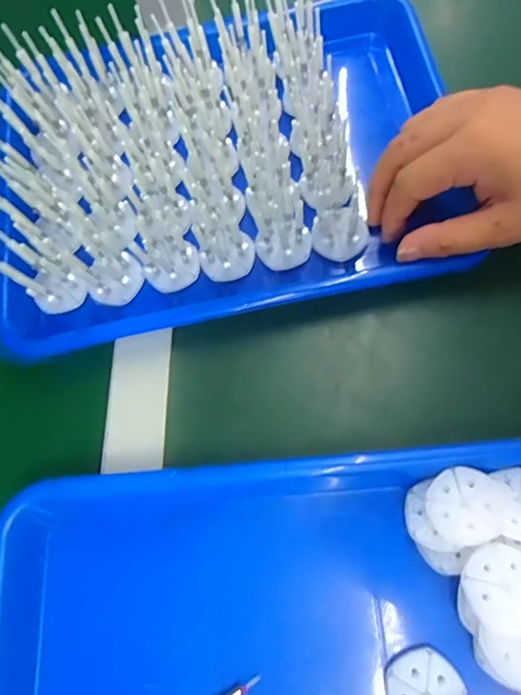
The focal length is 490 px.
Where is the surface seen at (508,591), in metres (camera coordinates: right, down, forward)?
(0.121, 0.118, 0.242)

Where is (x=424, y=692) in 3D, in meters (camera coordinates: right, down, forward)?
(0.082, 0.172, 0.255)

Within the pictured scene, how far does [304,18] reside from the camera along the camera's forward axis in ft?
1.17

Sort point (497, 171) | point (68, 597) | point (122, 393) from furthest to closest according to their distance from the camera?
1. point (122, 393)
2. point (68, 597)
3. point (497, 171)

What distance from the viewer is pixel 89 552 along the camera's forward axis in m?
0.29

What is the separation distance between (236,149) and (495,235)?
0.632ft

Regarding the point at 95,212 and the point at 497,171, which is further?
the point at 95,212

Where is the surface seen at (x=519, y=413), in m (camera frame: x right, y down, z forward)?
(0.162, 0.041, 0.305)

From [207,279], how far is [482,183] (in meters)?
0.18

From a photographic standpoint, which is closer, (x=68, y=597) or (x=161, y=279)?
(x=68, y=597)

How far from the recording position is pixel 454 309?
32.8 centimetres

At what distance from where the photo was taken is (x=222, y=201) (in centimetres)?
35.3

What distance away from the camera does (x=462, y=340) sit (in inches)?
12.70

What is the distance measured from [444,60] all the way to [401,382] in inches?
16.28

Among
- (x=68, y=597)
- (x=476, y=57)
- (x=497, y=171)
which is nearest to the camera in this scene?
(x=497, y=171)

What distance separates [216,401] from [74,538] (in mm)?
112

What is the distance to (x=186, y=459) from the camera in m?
0.32

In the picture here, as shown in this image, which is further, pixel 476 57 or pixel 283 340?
pixel 476 57

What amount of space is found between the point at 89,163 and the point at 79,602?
28.2 centimetres

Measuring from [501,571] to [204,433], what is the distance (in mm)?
183

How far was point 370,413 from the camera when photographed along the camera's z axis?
330 millimetres

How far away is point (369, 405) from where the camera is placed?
331mm

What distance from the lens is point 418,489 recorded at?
0.28 metres
